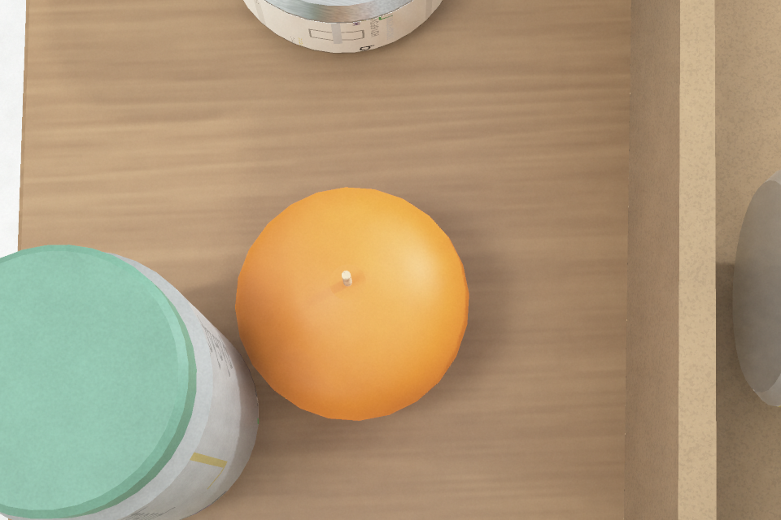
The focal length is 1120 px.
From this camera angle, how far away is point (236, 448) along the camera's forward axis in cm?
34.0

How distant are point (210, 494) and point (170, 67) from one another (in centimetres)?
15.8

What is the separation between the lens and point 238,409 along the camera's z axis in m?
0.329

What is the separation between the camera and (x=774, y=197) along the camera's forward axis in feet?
1.124

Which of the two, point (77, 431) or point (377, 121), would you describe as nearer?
point (77, 431)

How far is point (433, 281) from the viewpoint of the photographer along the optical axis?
33.0cm

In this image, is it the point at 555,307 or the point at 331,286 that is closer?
the point at 331,286

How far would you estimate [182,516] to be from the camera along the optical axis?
14.01 inches

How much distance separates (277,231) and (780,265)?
15.0 centimetres

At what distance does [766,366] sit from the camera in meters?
0.341

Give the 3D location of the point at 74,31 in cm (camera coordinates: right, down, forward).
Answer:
(-11.6, -8.4, 41.3)

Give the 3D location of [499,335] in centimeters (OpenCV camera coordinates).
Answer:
(3.8, 2.6, 38.7)

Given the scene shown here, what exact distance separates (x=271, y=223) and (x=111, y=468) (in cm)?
10.8

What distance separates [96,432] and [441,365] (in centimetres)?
11.5

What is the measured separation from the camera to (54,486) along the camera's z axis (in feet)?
0.850

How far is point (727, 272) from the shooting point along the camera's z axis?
38.8 cm
